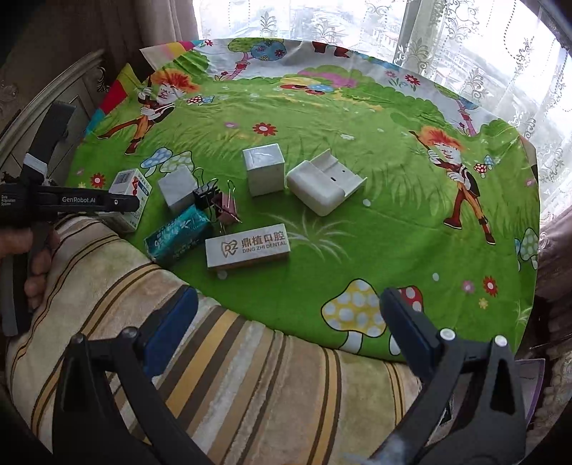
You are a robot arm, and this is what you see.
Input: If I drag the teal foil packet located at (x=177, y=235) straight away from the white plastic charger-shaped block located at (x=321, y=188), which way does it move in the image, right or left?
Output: left
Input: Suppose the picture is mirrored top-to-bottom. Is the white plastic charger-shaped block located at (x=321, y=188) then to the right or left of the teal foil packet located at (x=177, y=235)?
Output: right
